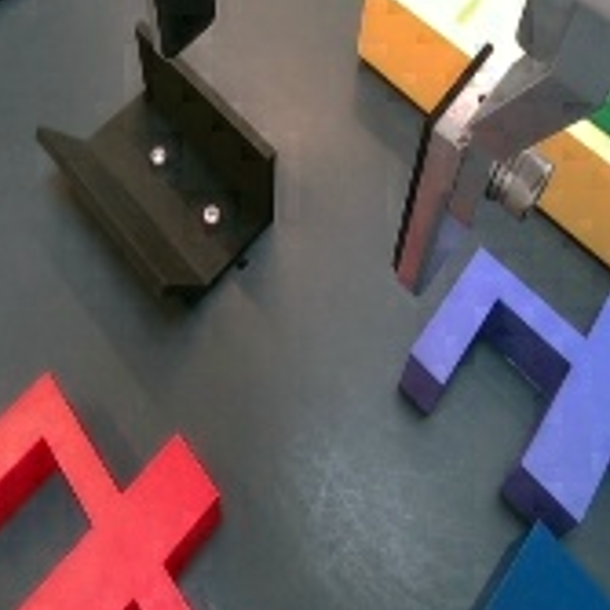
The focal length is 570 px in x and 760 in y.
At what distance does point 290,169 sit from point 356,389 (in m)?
0.121

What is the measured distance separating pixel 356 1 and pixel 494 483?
28.7 centimetres

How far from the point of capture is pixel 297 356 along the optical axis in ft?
1.060

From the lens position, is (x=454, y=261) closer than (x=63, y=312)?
No

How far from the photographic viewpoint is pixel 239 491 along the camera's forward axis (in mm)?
293

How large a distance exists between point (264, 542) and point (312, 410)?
0.057 m

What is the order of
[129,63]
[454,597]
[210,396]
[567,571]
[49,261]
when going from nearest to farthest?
[567,571], [454,597], [210,396], [49,261], [129,63]

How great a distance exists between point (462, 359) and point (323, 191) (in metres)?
0.116

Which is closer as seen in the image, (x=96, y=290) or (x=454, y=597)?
(x=454, y=597)

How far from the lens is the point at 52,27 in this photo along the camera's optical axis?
412 mm

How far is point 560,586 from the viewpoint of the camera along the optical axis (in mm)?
252

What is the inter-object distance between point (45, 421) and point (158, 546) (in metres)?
0.072

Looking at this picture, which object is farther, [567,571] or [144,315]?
[144,315]

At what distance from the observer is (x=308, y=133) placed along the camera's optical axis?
0.386 m

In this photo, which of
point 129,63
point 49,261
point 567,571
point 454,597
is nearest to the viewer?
point 567,571

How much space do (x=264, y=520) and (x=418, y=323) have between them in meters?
0.121

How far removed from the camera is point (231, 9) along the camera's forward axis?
1.409ft

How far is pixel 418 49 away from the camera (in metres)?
0.371

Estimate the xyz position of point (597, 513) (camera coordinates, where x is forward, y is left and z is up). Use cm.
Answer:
(30.3, -14.6, -7.8)

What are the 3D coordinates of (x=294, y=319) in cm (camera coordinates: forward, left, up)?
(33.1, 0.7, -0.6)

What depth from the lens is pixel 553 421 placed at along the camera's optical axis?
286 millimetres

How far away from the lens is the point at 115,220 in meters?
0.305

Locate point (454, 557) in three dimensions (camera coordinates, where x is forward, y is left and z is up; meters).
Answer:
(0.290, -0.072, -0.091)
